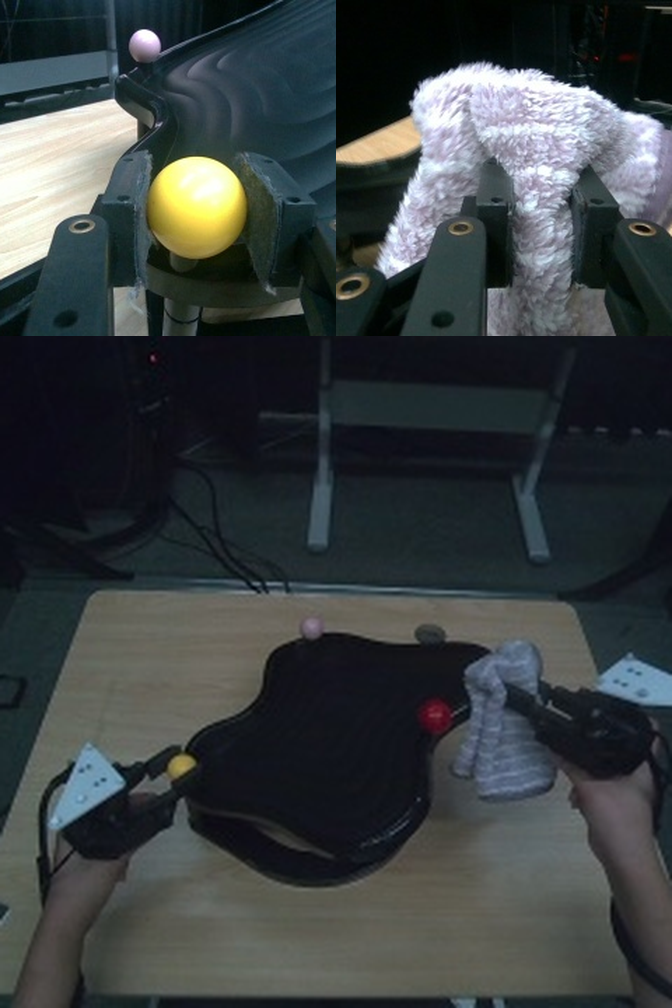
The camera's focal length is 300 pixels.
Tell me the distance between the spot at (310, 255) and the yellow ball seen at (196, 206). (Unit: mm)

Around 30 mm, point to point.

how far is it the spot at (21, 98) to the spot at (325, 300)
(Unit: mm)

Estimated: 2208 mm.

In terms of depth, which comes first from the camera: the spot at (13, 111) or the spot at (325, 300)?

The spot at (325, 300) is closer to the camera.

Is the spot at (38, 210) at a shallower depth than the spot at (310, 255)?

Nope.

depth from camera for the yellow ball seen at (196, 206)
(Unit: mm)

About 83 mm.

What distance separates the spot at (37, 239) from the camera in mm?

The camera is 252 mm from the spot at (37, 239).

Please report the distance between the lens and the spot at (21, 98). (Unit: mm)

Approximately 1974 mm.

